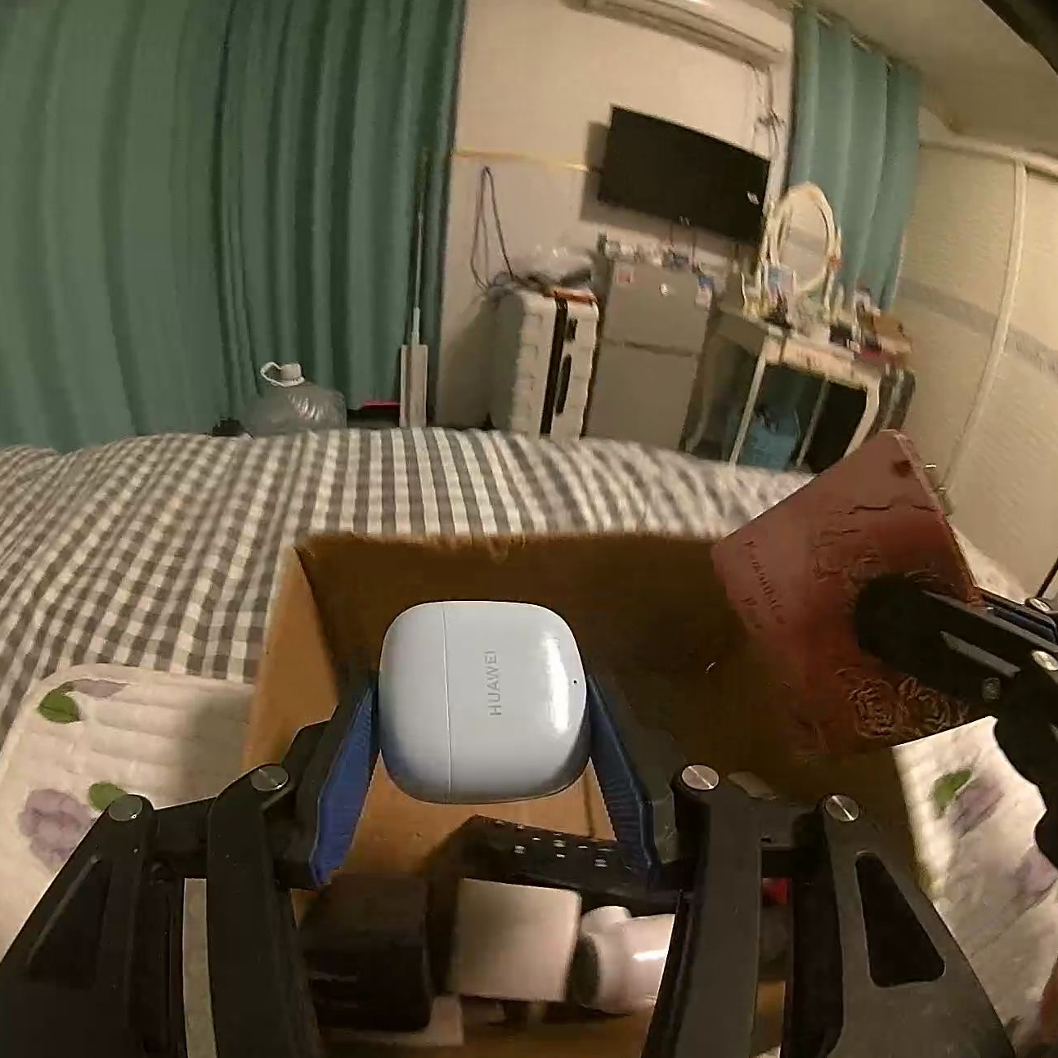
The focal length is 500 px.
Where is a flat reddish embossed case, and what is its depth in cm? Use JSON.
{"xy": [841, 601], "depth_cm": 9.6}
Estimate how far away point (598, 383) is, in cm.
165.3
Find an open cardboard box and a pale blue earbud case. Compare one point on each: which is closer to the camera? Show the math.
Open cardboard box: pixel (502, 568), depth ≈ 19.1 cm
Pale blue earbud case: pixel (486, 705), depth ≈ 9.9 cm
Compare the depths: 9.9 < 19.1
Closer to the camera: pale blue earbud case
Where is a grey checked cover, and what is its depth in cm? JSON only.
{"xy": [118, 552], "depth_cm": 27.6}
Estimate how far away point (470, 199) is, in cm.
156.3
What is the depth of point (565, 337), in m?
1.520
